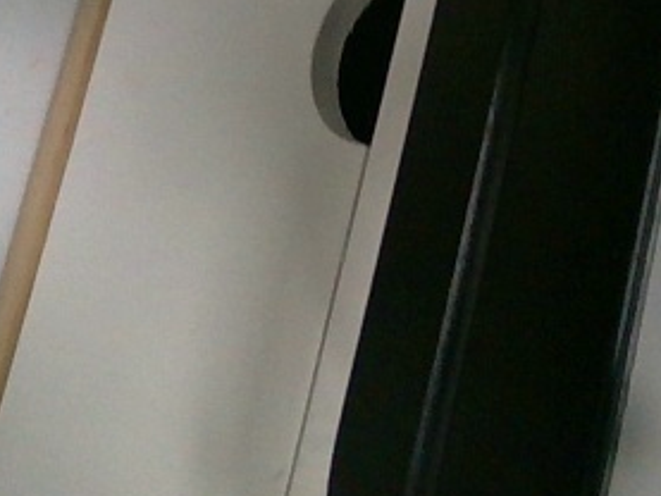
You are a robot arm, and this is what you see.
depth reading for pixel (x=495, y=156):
12.2 centimetres
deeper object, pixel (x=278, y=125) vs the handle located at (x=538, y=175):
pixel (x=278, y=125)
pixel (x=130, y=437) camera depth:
20.2 centimetres
